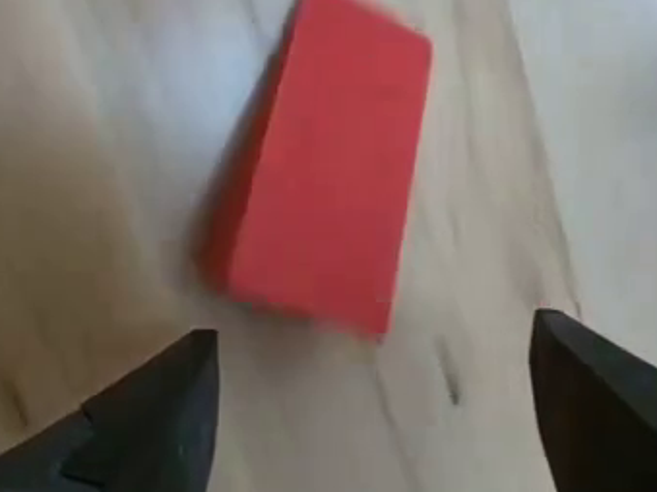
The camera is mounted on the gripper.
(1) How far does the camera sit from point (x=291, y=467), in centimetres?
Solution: 13 centimetres
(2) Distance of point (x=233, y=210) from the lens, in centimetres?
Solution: 12 centimetres
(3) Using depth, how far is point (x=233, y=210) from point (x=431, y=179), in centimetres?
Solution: 4 centimetres
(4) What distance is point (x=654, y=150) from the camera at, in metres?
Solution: 0.16 metres
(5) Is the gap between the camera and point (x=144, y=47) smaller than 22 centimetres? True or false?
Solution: true
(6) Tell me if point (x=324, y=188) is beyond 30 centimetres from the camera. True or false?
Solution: false
